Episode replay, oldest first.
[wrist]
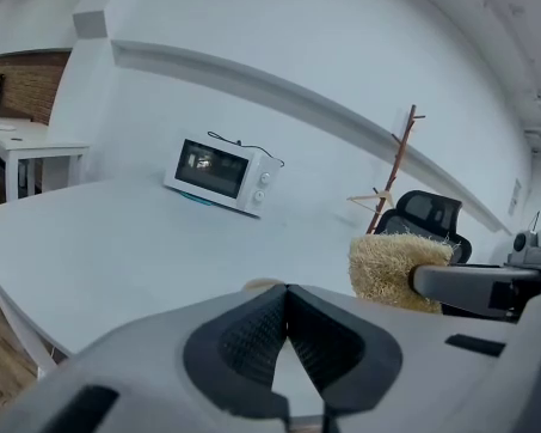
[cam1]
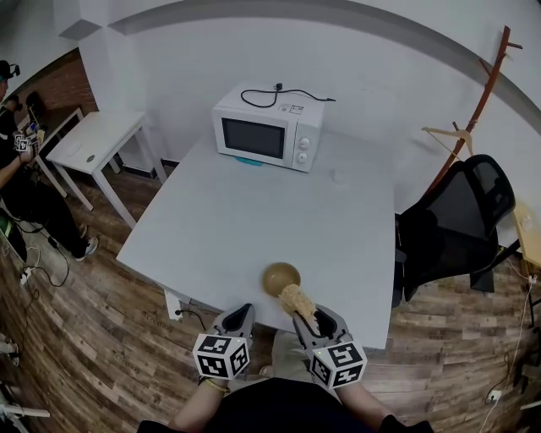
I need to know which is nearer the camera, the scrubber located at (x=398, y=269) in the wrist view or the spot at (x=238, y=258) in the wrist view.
scrubber located at (x=398, y=269) in the wrist view
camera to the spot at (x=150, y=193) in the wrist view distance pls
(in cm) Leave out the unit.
58.1
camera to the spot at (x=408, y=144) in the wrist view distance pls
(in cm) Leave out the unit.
98.8
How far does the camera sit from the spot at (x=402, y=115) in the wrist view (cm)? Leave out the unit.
92.5
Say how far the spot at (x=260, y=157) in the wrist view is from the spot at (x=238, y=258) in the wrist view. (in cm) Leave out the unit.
39.0
